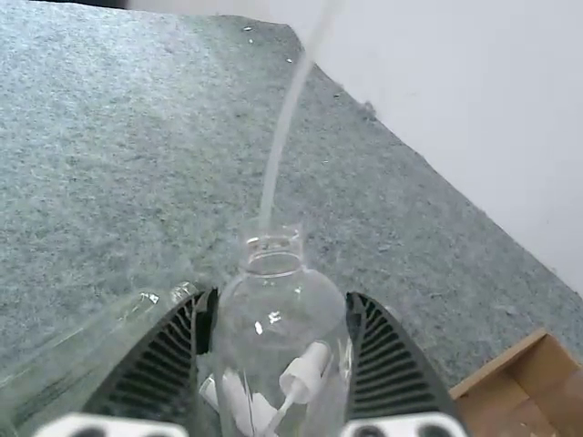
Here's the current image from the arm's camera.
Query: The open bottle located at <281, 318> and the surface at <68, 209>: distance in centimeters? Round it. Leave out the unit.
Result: 22
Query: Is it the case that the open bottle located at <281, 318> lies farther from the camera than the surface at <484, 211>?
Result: No
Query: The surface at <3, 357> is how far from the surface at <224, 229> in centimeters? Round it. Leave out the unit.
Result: 16
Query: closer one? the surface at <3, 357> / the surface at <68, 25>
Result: surface at <3, 357>
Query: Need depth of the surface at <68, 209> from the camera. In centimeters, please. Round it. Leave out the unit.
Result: 28
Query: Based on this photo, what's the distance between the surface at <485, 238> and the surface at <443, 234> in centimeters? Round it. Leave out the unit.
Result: 5
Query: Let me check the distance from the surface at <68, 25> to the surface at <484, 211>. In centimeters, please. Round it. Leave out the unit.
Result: 50
